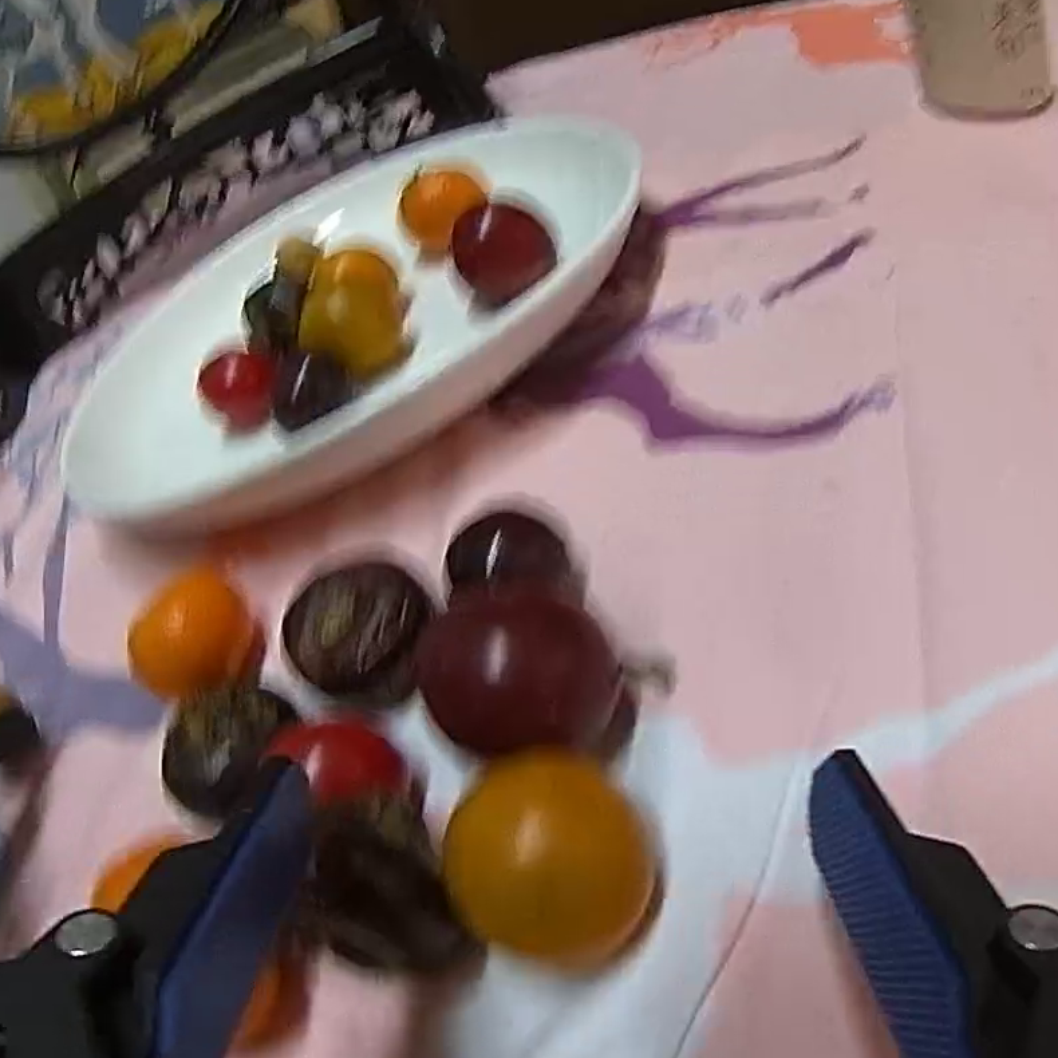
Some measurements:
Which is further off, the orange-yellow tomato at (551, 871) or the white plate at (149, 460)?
The white plate
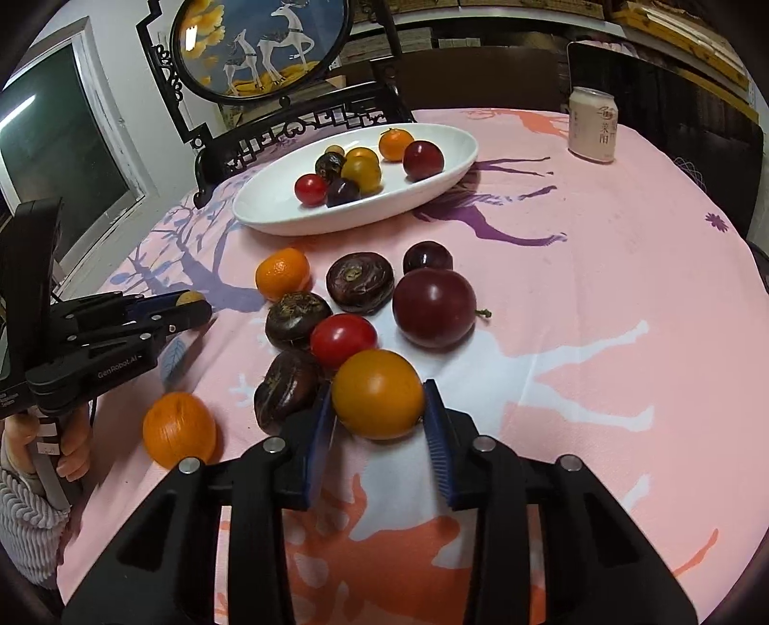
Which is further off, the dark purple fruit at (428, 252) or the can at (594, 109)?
The can
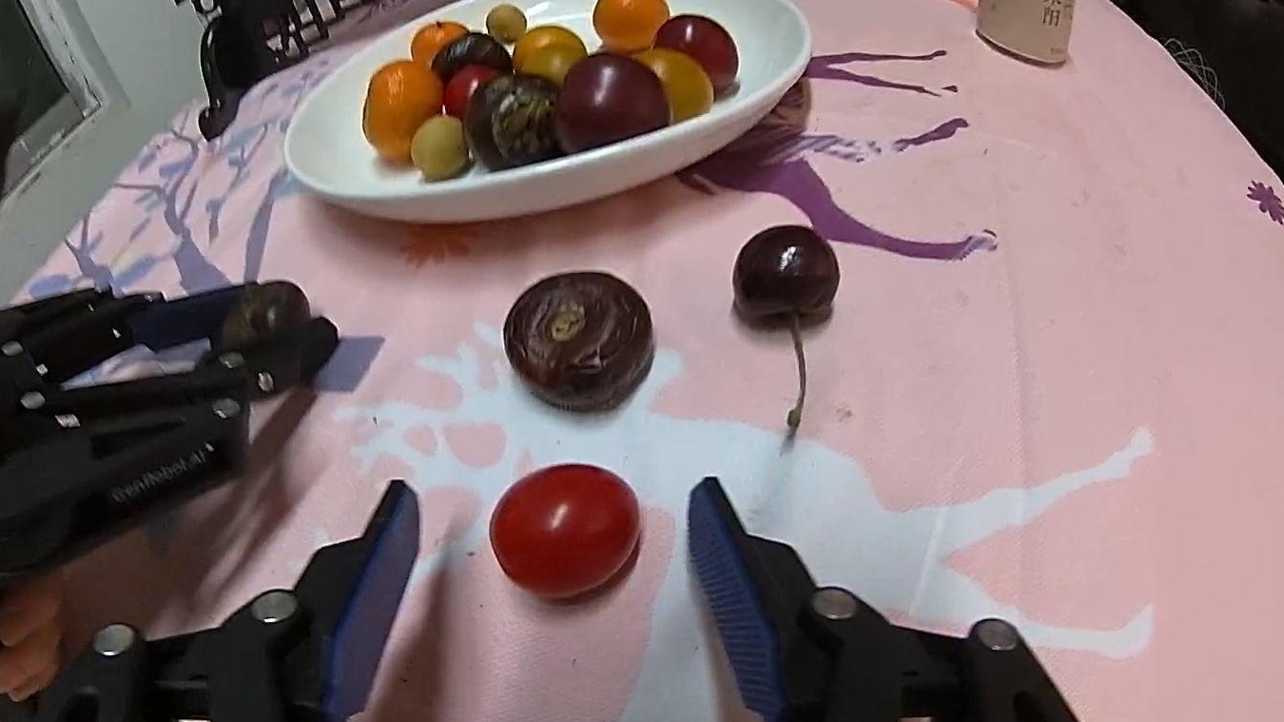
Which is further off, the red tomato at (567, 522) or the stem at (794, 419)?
The stem
